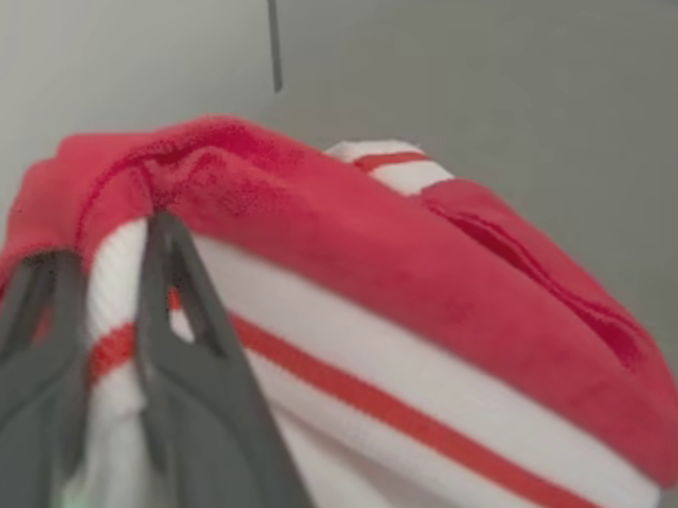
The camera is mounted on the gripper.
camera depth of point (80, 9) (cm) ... 54.8
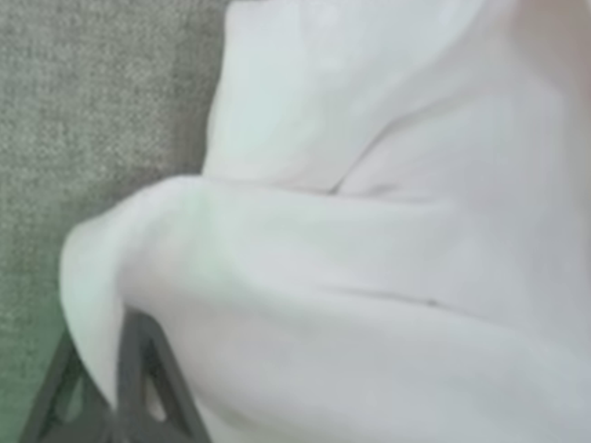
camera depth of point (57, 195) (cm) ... 9.3
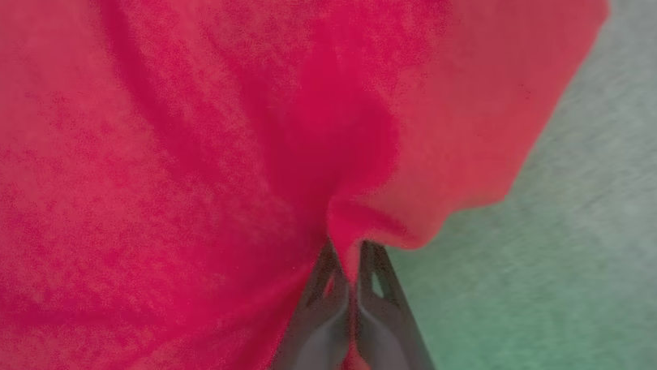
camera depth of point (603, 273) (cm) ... 9.9
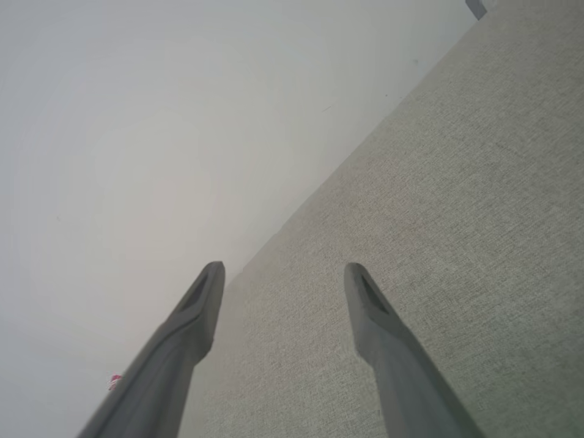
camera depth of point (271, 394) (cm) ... 25.0
